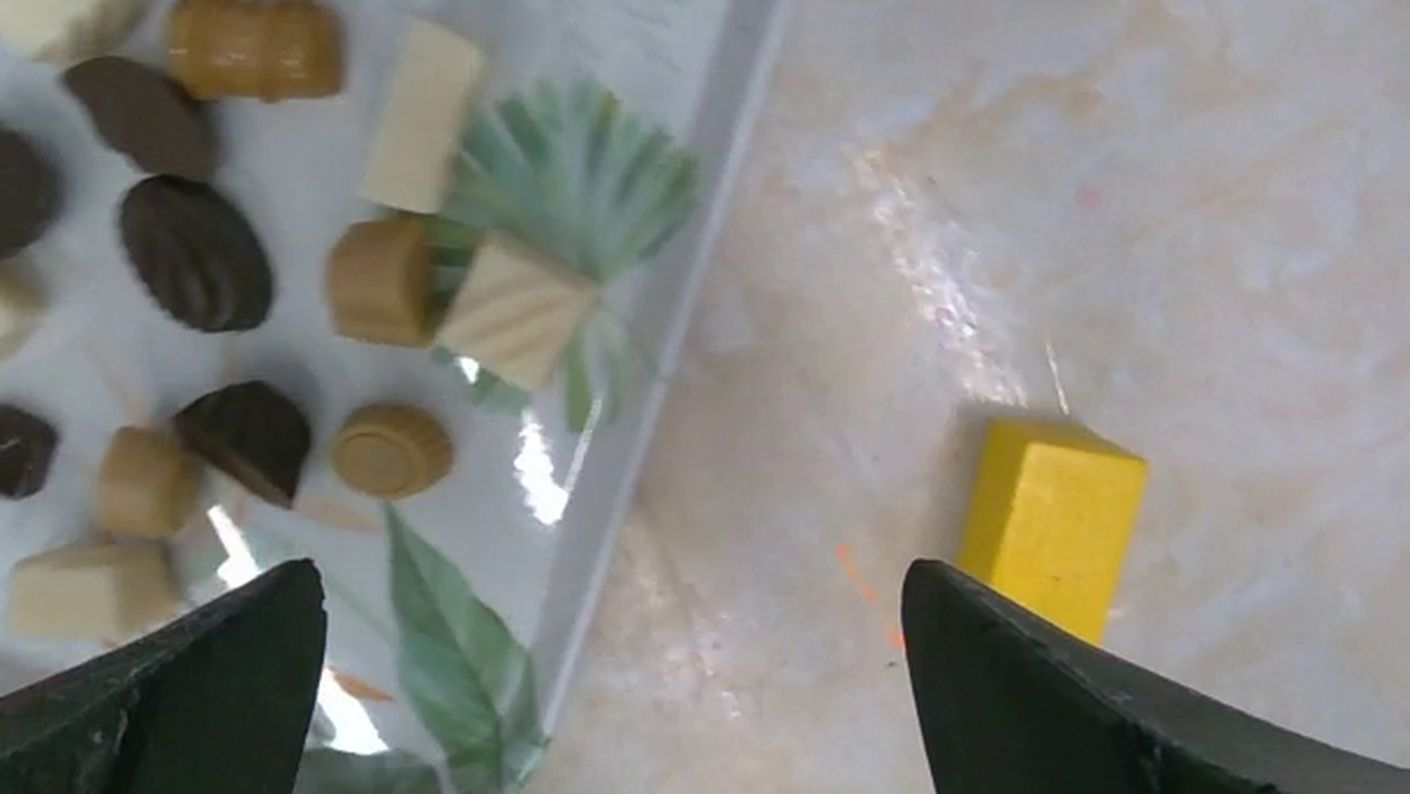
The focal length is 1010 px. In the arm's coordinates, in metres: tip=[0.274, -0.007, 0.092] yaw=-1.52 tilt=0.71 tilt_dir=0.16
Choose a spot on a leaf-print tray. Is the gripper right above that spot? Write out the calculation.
Leaf-print tray: at (621, 26)
Going straight down, the gripper lands at: (651, 473)
Offset right in the picture ≈ -0.007 m
Offset up in the picture ≈ 0.093 m
Picture right, in the arm's axes = (cos(yaw), sin(yaw)) = (cos(-1.52), sin(-1.52)) = (0.051, -0.999)
Picture up, in the arm's axes = (-sin(yaw), cos(yaw)) = (0.999, 0.051)
Move = offset right · picture right + offset up · picture up = -0.007 · (0.051, -0.999) + 0.093 · (0.999, 0.051) = (0.093, 0.012) m
New position = tip + move = (0.274, -0.007) + (0.093, 0.012) = (0.367, 0.005) m
Distance to move = √(0.093² + 0.012²) = 0.094 m
Lined up (within 0.02 m)? 0.094 ≥ 0.02, so no
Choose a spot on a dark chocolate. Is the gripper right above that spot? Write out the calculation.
Dark chocolate: at (239, 427)
Going straight down, the gripper lands at: (651, 473)
Offset right in the picture ≈ -0.082 m
Offset up in the picture ≈ 0.013 m
Picture right, in the arm's axes = (cos(yaw), sin(yaw)) = (cos(-1.52), sin(-1.52)) = (0.051, -0.999)
Picture up, in the arm's axes = (-sin(yaw), cos(yaw)) = (0.999, 0.051)
Move = offset right · picture right + offset up · picture up = -0.082 · (0.051, -0.999) + 0.013 · (0.999, 0.051) = (0.009, 0.083) m
New position = tip + move = (0.274, -0.007) + (0.009, 0.083) = (0.283, 0.076) m
Distance to move = √(0.009² + 0.083²) = 0.083 m
Lined up (within 0.02 m)? 0.083 ≥ 0.02, so no
